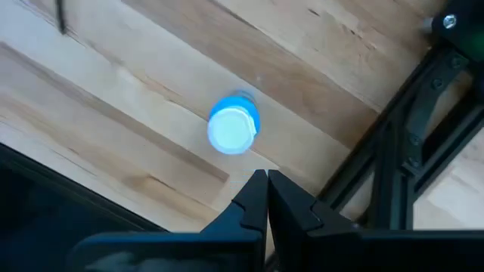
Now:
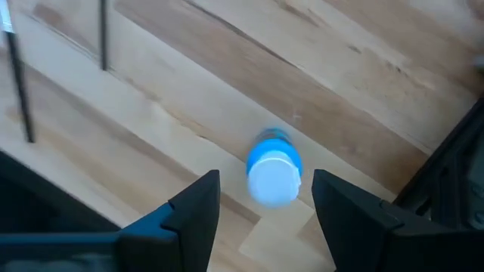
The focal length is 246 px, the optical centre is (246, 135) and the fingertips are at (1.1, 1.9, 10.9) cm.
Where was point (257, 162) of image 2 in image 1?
[215, 114]
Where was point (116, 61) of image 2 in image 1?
[75, 23]
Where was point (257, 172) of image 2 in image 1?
[215, 123]
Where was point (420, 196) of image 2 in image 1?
[369, 150]
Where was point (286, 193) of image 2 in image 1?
[241, 137]
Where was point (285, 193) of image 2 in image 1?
[240, 138]
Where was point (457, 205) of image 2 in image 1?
[395, 153]
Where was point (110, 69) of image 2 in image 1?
[70, 32]
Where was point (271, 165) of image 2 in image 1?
[228, 115]
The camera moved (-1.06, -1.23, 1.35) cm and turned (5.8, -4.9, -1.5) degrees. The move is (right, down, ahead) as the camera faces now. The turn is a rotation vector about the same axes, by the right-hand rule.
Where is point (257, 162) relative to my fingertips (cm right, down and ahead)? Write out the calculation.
Same point in image 1: (215, 114)
Lens distortion: small
Without the rotation = (215, 114) rotated by (-5.8, 4.9, 1.5) degrees = (237, 139)
Parallax in y = 139 - 162 = -23 px
Pixels from centre = 139 - 135 = 4 px
Depth = (focal length * move down - pixels from centre * move ahead) / parallax = (246 * (-1.23) - 4 * 1.35) / (-23) = (-302.58 - 5.4) / (-23) = -307.98 / (-23) = 13.4 cm
Right of the camera = (x - centre x) * depth / focal length = (257 - 246) * 13.4 / 246 = 0.6 cm
Down from the camera = (y - centre y) * depth / focal length = (162 - 135) * 13.4 / 246 = 1.5 cm
Offset = (right, down, depth) - fingertips = (0.6, 1.5, 13.4) - (1.1, 1.9, 10.9) = (-0.5, -0.4, 2.5) cm
Is that point where the fingertips would close? no
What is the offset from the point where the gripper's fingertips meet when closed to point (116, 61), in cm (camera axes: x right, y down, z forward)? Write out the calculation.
Same point in image 1: (75, 23)
Lens distortion: small
Without the rotation = (75, 23) rotated by (-5.8, 4.9, 1.5) degrees = (113, 53)
Parallax in y = 53 - 61 = -8 px, too small to triangulate
Depth by eye ~ 22.3 cm
Right of the camera ~ -12.0 cm
Down from the camera ~ -6.8 cm
Offset = (right, down, depth) - fingertips = (-12.0, -6.8, 22.3) - (1.1, 1.9, 10.9) = (-13.1, -8.7, 11.4) cm
Is that point where the fingertips would close? no
